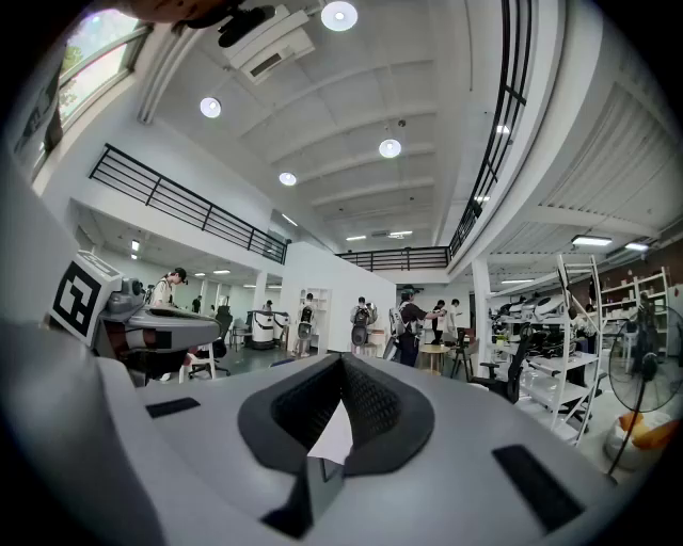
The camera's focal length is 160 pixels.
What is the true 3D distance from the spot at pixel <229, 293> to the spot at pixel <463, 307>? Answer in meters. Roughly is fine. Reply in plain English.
From the spot at pixel <229, 293> to the spot at pixel <463, 307> it is 12.0 meters.
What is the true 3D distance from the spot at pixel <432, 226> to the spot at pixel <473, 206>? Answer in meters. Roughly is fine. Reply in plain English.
From the spot at pixel <432, 226> to the spot at pixel <473, 206> it is 4.8 meters.
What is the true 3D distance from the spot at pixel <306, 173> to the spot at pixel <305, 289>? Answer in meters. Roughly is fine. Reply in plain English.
From the spot at pixel <306, 173> to the spot at pixel <305, 289> it is 4.4 meters.
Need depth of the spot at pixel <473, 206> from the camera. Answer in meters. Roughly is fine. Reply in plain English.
The z-distance from the camera to the spot at pixel <473, 206> is 2.9 meters.
